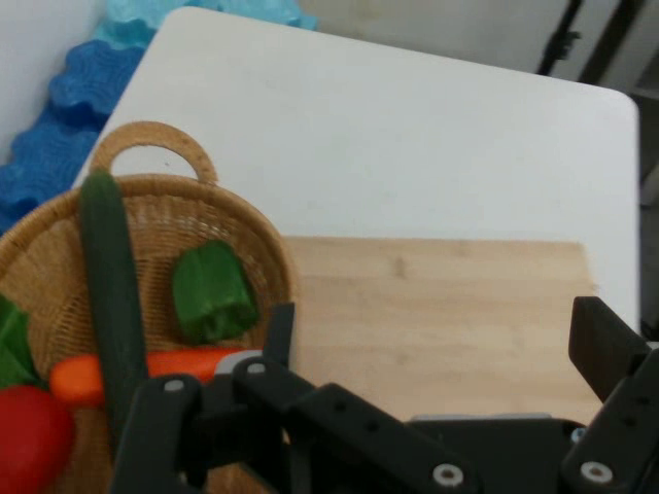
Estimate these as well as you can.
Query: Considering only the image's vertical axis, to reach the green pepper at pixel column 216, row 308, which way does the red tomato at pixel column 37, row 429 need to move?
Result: up
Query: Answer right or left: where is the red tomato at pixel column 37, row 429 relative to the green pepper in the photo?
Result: left
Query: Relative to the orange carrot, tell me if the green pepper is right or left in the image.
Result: right
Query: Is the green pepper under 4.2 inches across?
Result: yes
